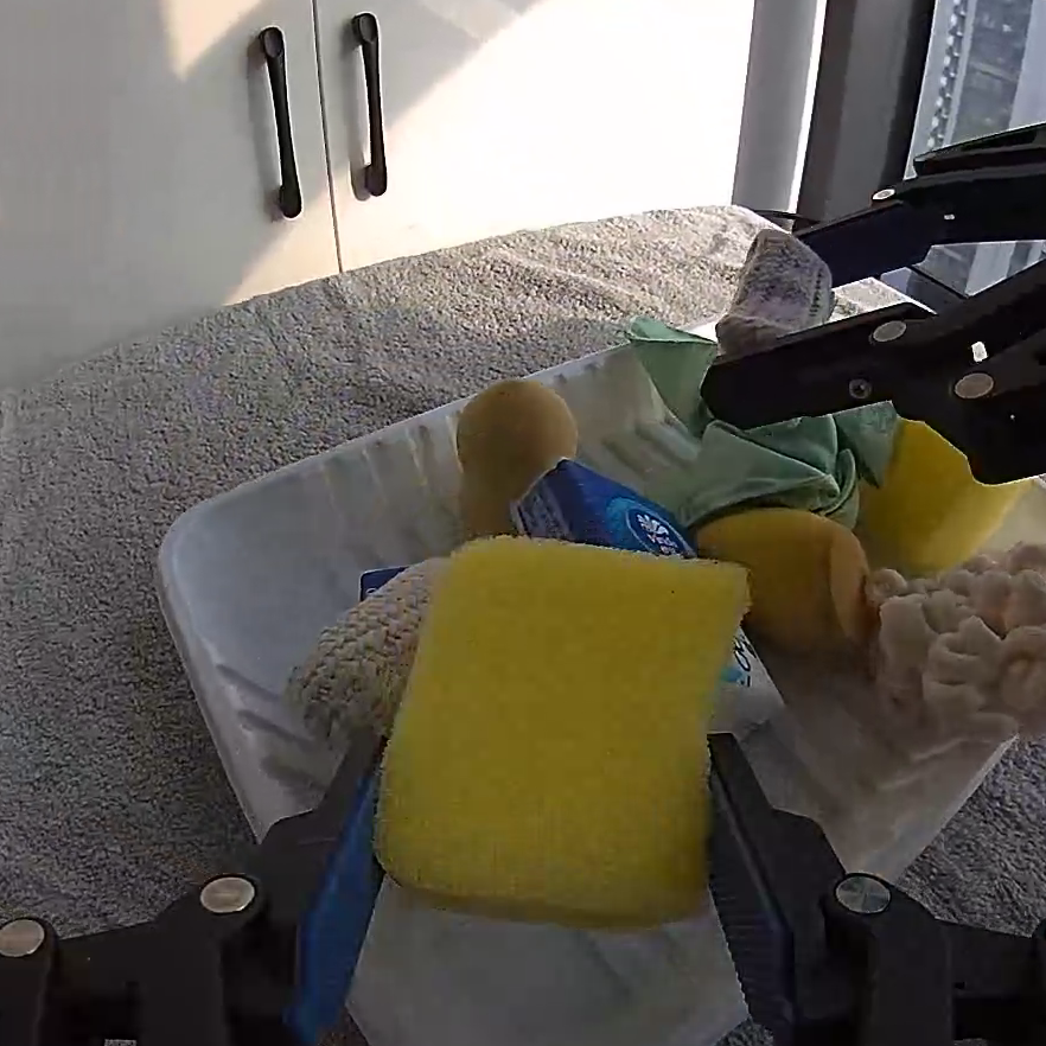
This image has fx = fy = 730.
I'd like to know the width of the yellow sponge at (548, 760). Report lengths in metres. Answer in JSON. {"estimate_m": 0.049}
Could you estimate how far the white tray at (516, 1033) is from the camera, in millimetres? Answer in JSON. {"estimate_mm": 136}
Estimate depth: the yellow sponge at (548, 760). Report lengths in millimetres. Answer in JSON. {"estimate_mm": 107}
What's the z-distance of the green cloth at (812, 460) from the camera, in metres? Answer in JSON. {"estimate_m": 0.212}
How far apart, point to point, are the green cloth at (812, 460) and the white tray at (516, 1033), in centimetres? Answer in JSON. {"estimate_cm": 17.8}
